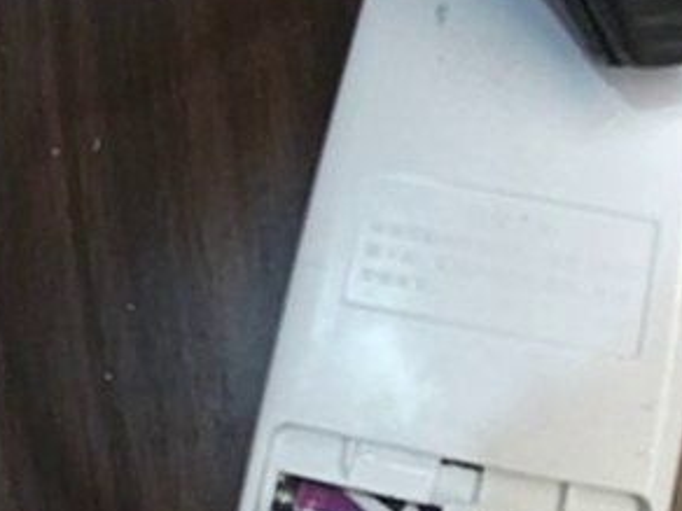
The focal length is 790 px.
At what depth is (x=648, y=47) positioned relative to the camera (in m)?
0.085

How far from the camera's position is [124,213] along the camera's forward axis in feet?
0.420

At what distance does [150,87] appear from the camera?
133mm

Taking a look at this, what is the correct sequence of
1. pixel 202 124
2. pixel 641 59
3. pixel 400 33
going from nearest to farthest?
pixel 641 59 → pixel 400 33 → pixel 202 124

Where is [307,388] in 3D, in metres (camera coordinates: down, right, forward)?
(0.017, -0.004, 0.097)

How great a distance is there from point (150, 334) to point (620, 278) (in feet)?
0.235

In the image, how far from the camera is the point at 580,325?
0.093 m

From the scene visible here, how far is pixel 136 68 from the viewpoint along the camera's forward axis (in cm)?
13.5

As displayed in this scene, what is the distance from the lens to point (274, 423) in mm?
98

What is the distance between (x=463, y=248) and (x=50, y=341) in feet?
0.235

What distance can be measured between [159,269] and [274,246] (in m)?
0.019

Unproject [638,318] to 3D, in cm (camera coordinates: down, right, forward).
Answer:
(0.8, 3.6, 9.1)

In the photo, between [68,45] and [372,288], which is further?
[68,45]

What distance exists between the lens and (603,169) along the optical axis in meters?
0.096

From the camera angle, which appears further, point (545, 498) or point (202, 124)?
point (202, 124)

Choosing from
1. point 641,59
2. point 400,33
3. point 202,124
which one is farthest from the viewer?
point 202,124

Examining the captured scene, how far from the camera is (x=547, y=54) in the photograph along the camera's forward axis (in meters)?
0.101

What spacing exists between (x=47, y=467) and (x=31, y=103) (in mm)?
66

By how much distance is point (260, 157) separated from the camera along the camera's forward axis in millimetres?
126

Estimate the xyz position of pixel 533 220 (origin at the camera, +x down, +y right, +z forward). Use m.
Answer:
(-0.004, 0.024, 0.097)

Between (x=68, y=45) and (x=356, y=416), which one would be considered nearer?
(x=356, y=416)
